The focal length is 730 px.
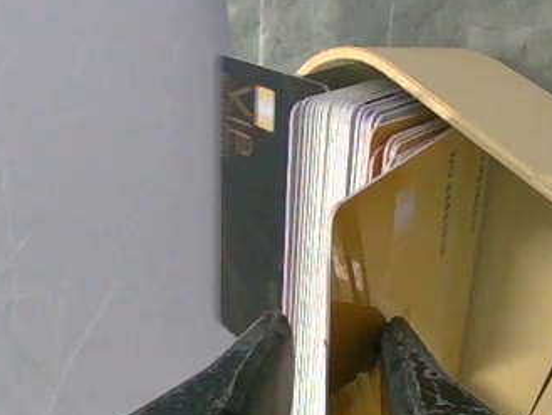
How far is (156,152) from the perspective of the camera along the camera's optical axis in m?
0.306

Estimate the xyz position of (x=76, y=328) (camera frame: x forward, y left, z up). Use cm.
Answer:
(28.9, 7.6, -4.7)

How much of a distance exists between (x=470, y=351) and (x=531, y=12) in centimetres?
9.2

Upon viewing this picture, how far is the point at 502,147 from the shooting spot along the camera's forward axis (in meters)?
0.124

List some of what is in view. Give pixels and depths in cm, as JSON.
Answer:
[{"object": "credit cards", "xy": [319, 170], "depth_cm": 16.1}]

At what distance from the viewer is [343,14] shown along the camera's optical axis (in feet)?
0.765

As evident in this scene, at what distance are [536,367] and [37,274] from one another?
0.188 meters

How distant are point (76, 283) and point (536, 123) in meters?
0.203

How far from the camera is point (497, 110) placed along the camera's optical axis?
14.1cm

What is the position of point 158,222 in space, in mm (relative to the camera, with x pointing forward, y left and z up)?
(305, 47, -7)

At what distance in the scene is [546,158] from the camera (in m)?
0.124

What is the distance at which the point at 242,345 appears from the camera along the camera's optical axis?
12.4 centimetres

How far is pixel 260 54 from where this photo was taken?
0.923 ft

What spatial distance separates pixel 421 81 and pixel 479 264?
6.6 centimetres

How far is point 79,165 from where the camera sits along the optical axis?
0.959 feet
